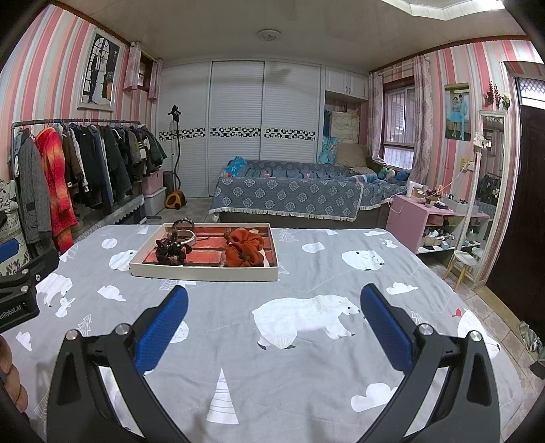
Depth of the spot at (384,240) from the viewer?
That's 58.8 centimetres.
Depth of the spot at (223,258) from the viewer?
That's 48.9 centimetres.
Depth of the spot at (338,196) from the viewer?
That's 179.9 centimetres.
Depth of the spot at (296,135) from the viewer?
That's 346.8 centimetres.
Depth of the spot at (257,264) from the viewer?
That's 41.0 centimetres.
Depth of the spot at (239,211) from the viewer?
That's 174.5 centimetres.
